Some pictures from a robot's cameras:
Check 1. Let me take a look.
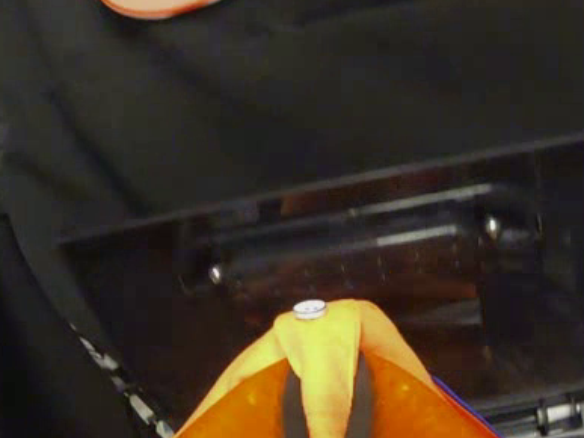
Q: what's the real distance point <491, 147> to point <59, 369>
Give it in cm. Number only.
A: 88.6
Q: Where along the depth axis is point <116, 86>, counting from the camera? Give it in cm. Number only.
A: 70.3
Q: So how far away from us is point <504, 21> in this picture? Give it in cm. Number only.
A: 54.8
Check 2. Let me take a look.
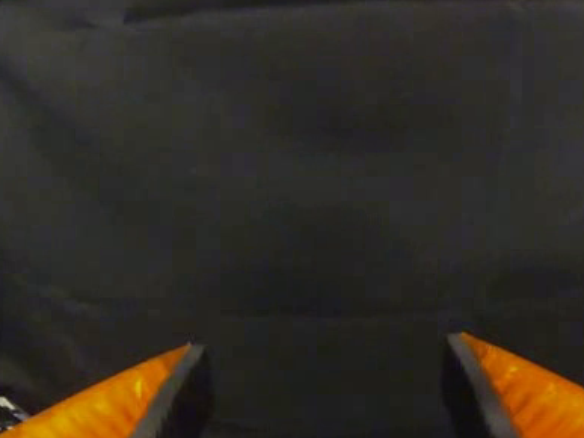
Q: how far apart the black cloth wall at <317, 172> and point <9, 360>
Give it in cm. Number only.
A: 65.6
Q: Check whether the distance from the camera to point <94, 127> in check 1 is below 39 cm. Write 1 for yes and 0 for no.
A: 0
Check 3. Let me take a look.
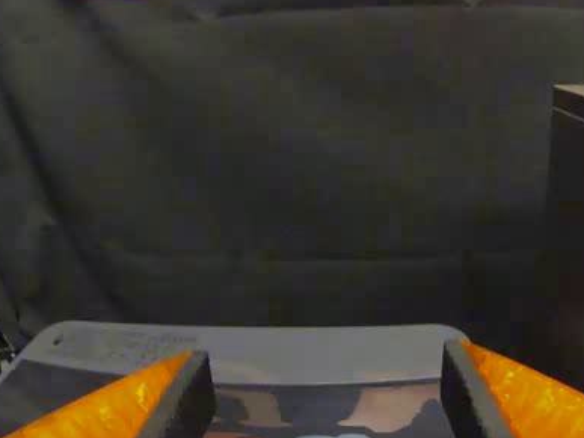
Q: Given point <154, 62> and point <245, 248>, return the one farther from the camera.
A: point <245, 248>
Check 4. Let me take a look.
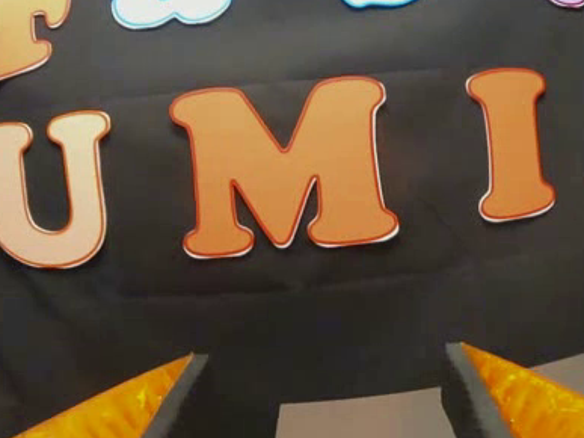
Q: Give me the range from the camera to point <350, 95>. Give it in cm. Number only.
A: 87.8
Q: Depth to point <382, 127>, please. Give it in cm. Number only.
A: 88.1
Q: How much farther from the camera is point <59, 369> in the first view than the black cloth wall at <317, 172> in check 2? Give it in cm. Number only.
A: 38.6
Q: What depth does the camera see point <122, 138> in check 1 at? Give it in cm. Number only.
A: 75.0
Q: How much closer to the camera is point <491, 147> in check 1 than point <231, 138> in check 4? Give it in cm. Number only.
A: 22.8
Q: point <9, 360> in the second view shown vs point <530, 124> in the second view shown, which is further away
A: point <9, 360> in the second view shown
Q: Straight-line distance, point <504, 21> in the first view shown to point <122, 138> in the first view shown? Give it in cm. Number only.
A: 60.1
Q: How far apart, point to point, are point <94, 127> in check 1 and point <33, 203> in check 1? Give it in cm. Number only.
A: 18.5
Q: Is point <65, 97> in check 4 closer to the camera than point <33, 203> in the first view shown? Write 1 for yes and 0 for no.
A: 0
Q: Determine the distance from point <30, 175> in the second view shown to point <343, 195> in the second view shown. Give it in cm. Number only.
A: 34.9
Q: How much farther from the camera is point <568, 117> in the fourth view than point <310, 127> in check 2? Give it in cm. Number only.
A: 46.0
